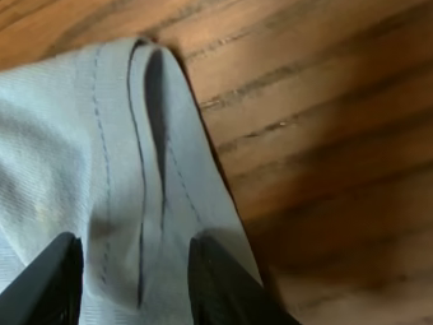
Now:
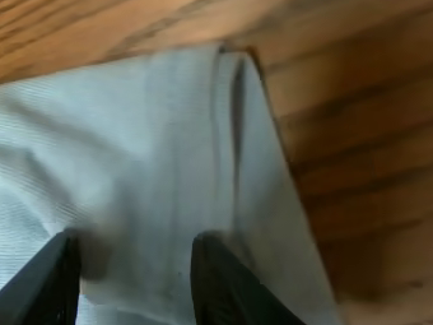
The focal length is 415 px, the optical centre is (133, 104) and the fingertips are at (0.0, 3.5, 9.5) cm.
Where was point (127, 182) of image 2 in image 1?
[66, 172]
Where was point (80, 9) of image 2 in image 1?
[21, 9]
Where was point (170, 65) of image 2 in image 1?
[93, 60]
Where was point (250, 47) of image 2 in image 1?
[172, 38]
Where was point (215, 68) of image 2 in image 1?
[130, 61]
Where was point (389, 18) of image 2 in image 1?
[293, 4]
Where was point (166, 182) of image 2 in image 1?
[98, 171]
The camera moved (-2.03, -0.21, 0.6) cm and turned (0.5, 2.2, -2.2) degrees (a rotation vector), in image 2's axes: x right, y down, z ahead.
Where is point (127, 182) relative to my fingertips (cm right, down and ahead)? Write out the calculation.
In image 1: (66, 172)
Lens distortion: small
With the camera's turn undone = (66, 172) rotated by (-0.5, -2.2, 2.2) degrees = (47, 173)
Parallax in x = 47 - 127 = -80 px
Pixels from centre = 47 - 133 = -86 px
Depth = (focal length × move right - pixels from centre × move ahead) / parallax = (415 × (-2.03) - (-86) × 0.6) / (-80) = (-842.45 - (-51.6)) / (-80) = -790.85 / (-80) = 9.9 cm
Right of the camera = (x - centre x) × depth / focal length = (127 - 133) × 9.9 / 415 = -0.1 cm
Down from the camera = (y - centre y) × depth / focal length = (182 - 104) × 9.9 / 415 = 1.9 cm
Offset = (right, down, depth) - fingertips = (-0.1, 1.9, 9.9) - (0.0, 3.5, 9.5) = (-0.1, -1.6, 0.4) cm
Would closing now pinch that exact spot? maybe
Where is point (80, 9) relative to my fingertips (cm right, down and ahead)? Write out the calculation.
In image 1: (21, 9)
Lens distortion: small
With the camera's turn undone = (21, 9) rotated by (-0.5, -2.2, 2.2) degrees = (8, 7)
Parallax in x = 8 - 80 = -72 px
Pixels from centre = 8 - 133 = -125 px
Depth = (focal length × move right - pixels from centre × move ahead) / parallax = (415 × (-2.03) - (-125) × 0.6) / (-72) = (-842.45 - (-75)) / (-72) = -767.45 / (-72) = 10.7 cm
Right of the camera = (x - centre x) × depth / focal length = (80 - 133) × 10.7 / 415 = -1.4 cm
Down from the camera = (y - centre y) × depth / focal length = (9 - 104) × 10.7 / 415 = -2.4 cm
Offset = (right, down, depth) - fingertips = (-1.4, -2.4, 10.7) - (0.0, 3.5, 9.5) = (-1.4, -5.9, 1.2) cm
Would closing now pinch that exact spot? no
